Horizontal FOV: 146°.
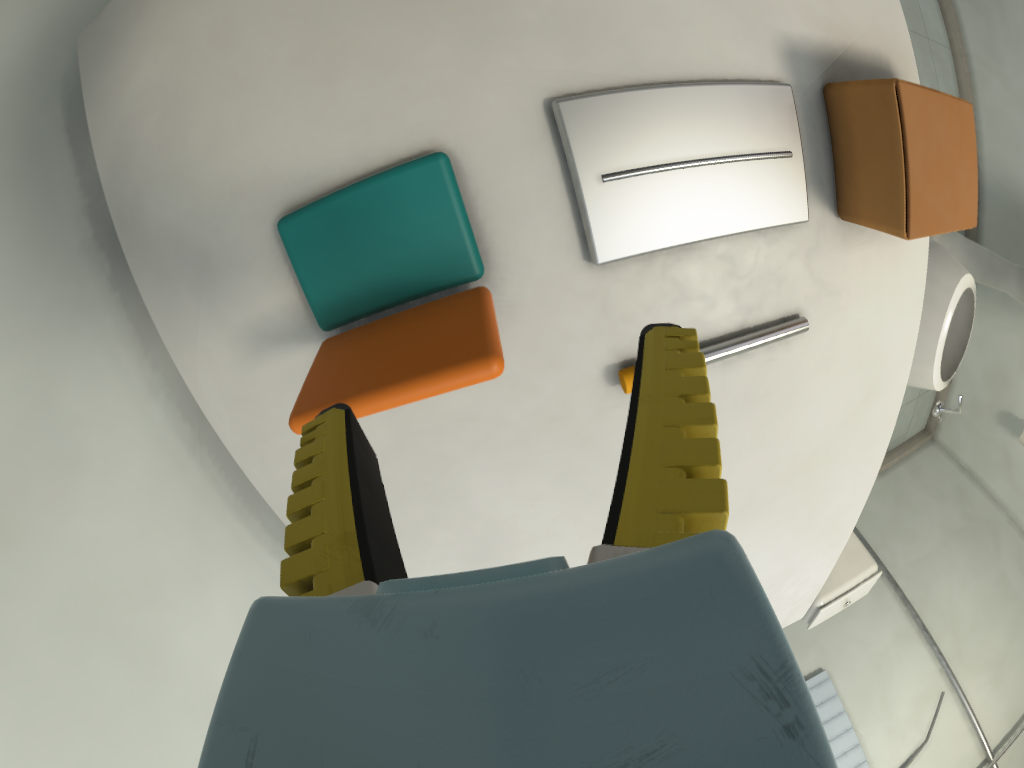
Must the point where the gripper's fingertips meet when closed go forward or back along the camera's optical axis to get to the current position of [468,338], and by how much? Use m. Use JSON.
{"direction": "forward", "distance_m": 0.087}

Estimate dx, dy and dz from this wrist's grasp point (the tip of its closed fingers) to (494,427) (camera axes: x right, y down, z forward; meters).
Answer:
(-0.011, 0.034, 0.226)

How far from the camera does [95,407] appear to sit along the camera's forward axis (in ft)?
0.75

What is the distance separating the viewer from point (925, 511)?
1.39m

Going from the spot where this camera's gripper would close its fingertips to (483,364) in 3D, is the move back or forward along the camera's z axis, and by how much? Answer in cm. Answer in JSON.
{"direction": "forward", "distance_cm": 6.8}

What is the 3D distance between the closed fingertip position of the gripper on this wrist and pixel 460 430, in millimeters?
232

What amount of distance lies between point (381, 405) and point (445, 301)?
0.312ft

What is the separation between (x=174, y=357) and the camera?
0.30m

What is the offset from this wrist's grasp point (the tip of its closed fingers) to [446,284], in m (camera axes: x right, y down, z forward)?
(-0.042, -0.078, 0.142)

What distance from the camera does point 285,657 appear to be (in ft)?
0.14

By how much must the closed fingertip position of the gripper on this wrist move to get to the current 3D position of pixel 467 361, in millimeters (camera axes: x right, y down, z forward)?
(-18, -18, 70)

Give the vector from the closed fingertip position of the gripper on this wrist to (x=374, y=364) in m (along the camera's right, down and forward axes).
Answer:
(-0.078, -0.017, 0.094)

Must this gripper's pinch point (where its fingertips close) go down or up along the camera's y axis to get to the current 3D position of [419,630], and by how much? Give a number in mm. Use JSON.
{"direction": "down", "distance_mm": 26}

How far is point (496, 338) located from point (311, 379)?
0.13m

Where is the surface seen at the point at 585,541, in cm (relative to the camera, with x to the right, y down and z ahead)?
(9.0, 19.3, 46.0)

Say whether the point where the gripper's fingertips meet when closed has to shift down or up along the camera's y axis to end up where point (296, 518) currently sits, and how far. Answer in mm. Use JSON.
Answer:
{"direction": "down", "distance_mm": 29}

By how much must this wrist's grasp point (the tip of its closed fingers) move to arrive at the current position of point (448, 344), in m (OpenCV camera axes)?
(-0.031, -0.028, 0.088)

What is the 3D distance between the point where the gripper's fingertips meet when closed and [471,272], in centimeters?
16.4

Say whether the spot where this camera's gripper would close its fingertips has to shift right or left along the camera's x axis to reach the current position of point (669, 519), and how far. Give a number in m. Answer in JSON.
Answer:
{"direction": "right", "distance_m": 0.032}

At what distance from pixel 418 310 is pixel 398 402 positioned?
86 millimetres
